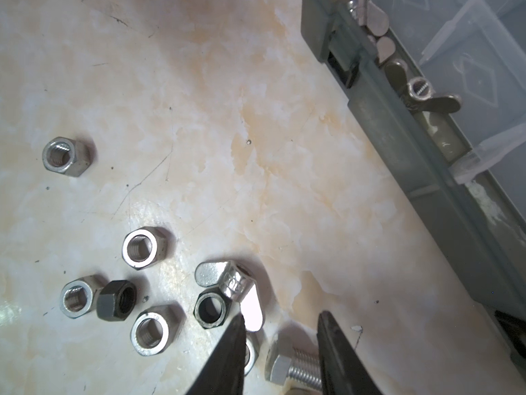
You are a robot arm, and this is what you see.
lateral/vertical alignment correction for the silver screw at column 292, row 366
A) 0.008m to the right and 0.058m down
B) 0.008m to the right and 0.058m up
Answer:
A)
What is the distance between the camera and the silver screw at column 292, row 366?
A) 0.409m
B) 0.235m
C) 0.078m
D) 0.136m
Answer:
D)
